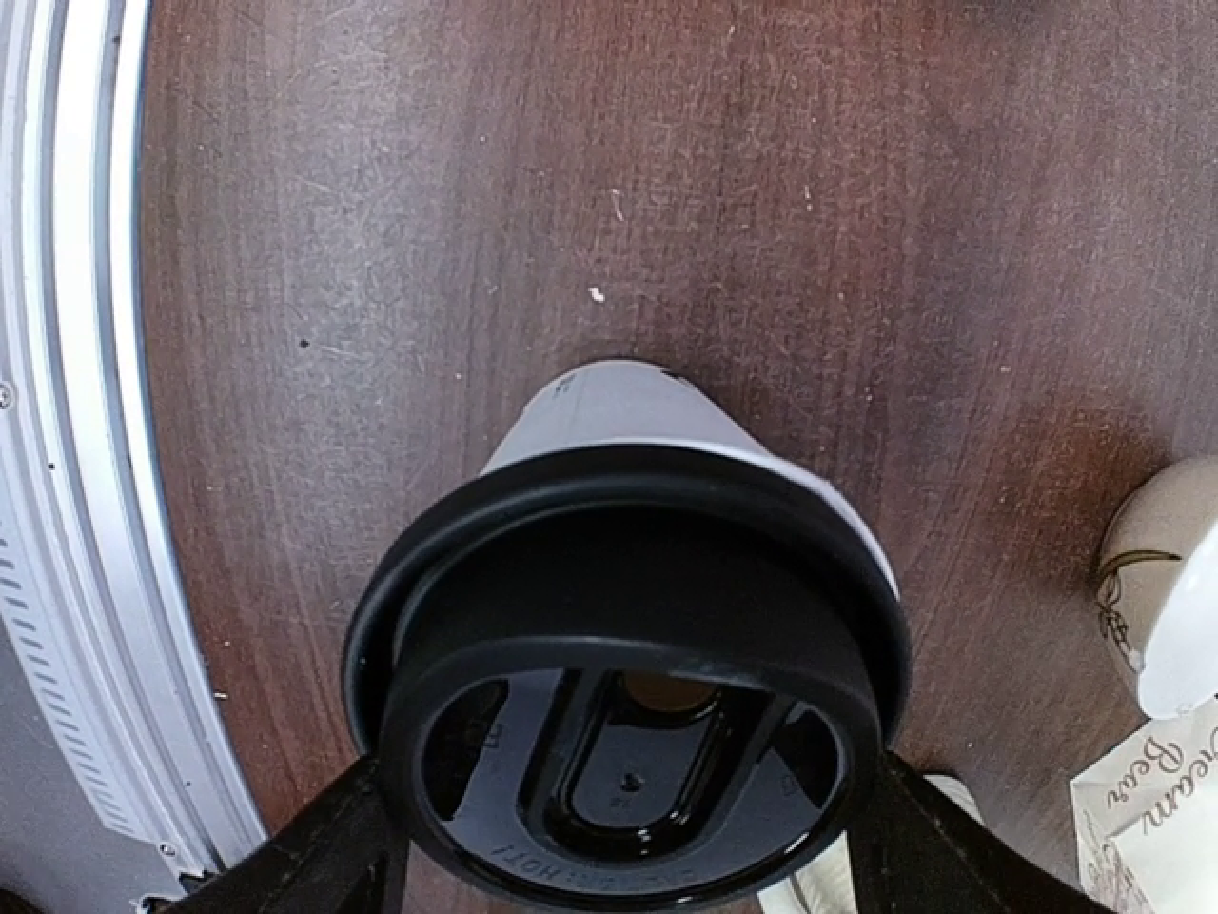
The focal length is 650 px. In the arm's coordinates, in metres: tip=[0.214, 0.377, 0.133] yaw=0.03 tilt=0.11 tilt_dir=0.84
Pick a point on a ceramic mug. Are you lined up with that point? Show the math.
Ceramic mug: pixel (1156, 591)
Where the gripper would land: (629, 798)
Offset right in the picture ≈ 0.192 m
Offset up in the picture ≈ -0.025 m (measured parallel to the ground, though from here the point appears above the landing spot)
Picture right, in the arm's axes = (cos(yaw), sin(yaw)) = (cos(0.03), sin(0.03)) = (1.000, 0.030)
Picture up, in the arm's axes = (-sin(yaw), cos(yaw)) = (-0.030, 1.000)
Move = offset right · picture right + offset up · picture up = 0.192 · (1.000, 0.030) + (-0.025) · (-0.030, 1.000) = (0.193, -0.019) m
New position = tip + move = (0.214, 0.377) + (0.193, -0.019) = (0.407, 0.358) m
Distance to move = √(0.193² + (-0.019)²) = 0.194 m
Lined up (within 0.02 m)? 0.194 ≥ 0.02, so no
